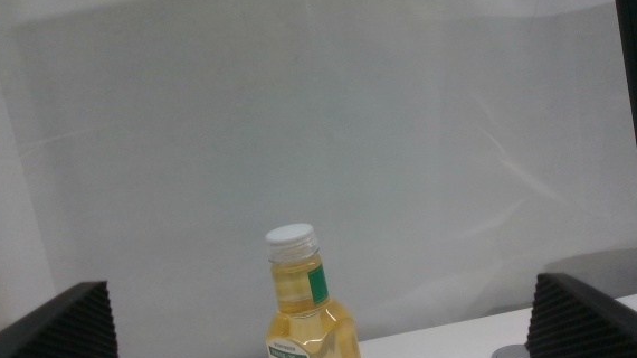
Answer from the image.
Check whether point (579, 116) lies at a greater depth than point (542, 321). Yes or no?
Yes

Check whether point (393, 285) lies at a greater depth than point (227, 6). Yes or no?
Yes

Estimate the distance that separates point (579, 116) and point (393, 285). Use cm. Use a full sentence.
From point (579, 116) to point (393, 285) it is 29.9 cm.

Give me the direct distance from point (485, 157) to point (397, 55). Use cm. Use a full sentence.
The 3D distance between point (485, 157) and point (397, 55) comes to 16.3 cm.

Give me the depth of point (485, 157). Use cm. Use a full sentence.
Relative to the camera, point (485, 157) sits at a depth of 60.8 cm.

